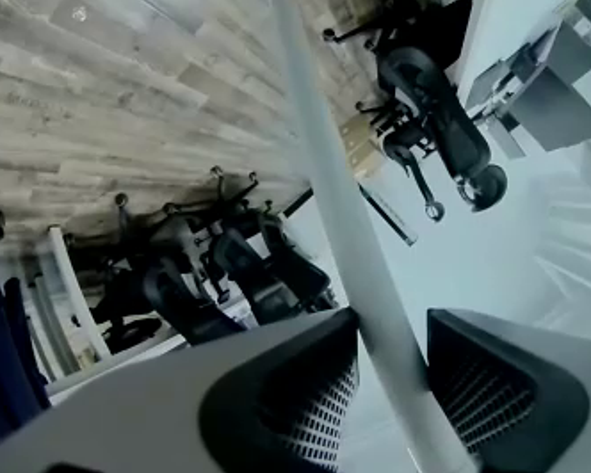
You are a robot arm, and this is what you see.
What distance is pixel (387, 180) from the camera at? 270.4 centimetres or so.
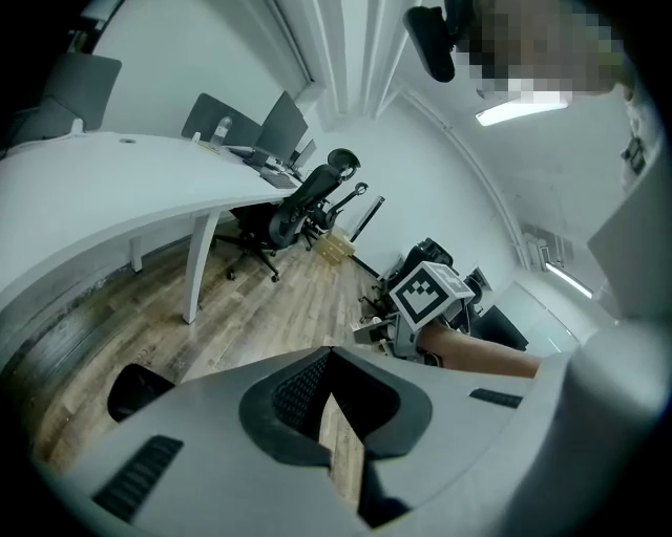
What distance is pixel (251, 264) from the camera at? 132.0 centimetres or so.
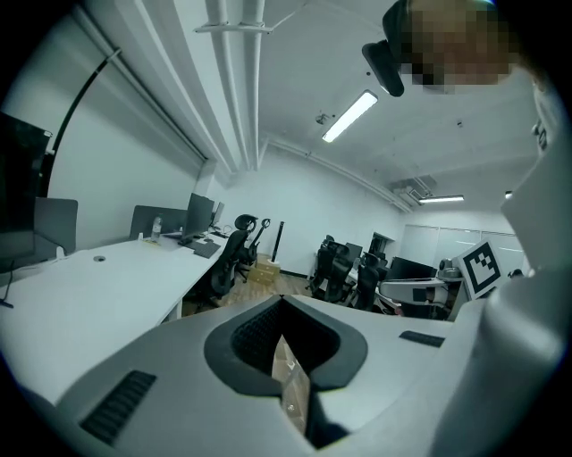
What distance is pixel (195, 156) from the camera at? 147.4 centimetres or so.
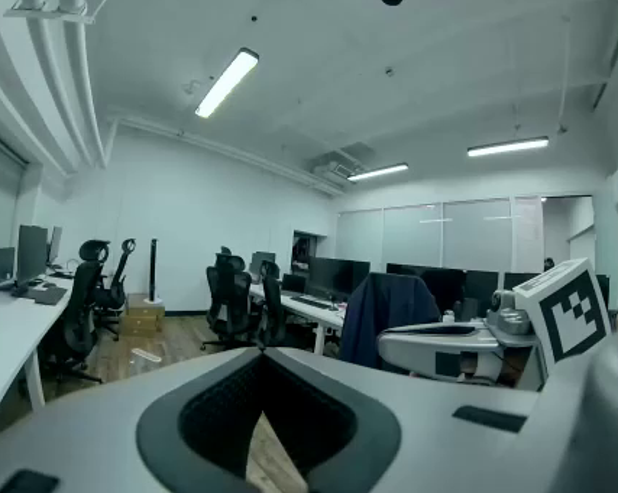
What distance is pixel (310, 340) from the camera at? 189.5 centimetres or so.
